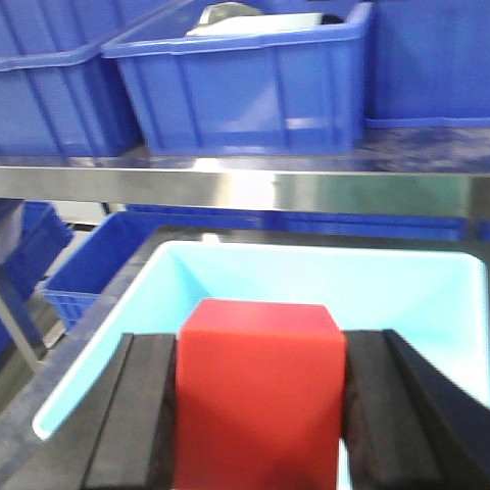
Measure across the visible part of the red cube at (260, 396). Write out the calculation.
True size ≈ 3.4 cm
Opposite edges: (176, 393), (342, 400)
Size in pixels = √((342 - 176)² + (400 - 393)²) = 166 px
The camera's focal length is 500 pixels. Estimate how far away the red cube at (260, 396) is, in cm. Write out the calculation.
Depth = focal length · true size / size in pixels = 500 · 3.4 / 166 = 10.2 cm
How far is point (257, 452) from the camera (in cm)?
10.5
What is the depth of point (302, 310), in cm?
11.8
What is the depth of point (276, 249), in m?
0.504
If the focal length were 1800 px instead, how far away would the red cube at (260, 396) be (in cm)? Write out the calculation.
Depth = focal length · true size / size in pixels = 1800 · 3.4 / 166 = 36.9 cm
